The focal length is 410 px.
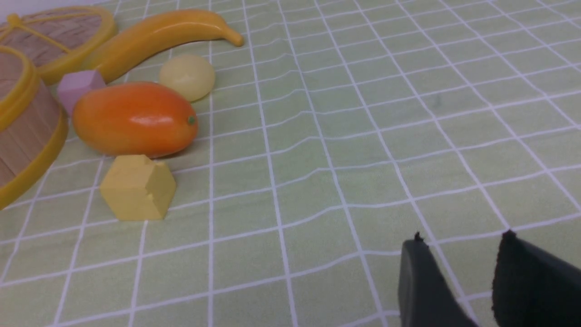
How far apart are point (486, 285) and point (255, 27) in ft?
1.376

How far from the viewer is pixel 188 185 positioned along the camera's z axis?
0.333m

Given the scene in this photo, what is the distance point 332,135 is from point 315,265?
5.13 inches

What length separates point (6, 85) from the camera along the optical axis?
376mm

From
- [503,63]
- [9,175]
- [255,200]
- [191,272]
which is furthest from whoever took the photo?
[503,63]

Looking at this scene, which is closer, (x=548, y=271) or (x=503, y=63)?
(x=548, y=271)

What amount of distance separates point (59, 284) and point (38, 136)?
0.505 ft

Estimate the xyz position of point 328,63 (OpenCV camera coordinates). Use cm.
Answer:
(3.1, -11.5, 44.1)

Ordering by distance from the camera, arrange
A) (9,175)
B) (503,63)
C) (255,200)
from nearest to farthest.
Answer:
(255,200), (9,175), (503,63)

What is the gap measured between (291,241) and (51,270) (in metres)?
0.169

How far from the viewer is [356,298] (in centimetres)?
24.0

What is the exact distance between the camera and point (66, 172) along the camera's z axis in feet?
1.201

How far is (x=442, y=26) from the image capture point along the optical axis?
1.521 ft

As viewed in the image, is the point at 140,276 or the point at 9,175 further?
the point at 9,175

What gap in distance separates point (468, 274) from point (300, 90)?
0.784 ft

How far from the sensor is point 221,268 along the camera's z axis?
270mm

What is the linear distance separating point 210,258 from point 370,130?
16.9 centimetres

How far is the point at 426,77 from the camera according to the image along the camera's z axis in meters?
0.396

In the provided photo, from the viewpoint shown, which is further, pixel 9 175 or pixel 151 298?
pixel 9 175

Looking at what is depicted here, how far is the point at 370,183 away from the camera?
0.306 m

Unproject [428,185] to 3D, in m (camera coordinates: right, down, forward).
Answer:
(0.093, 0.010, 0.296)

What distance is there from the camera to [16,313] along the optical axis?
0.266 m

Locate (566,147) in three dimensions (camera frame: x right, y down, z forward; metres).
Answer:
(0.197, -0.017, 0.305)
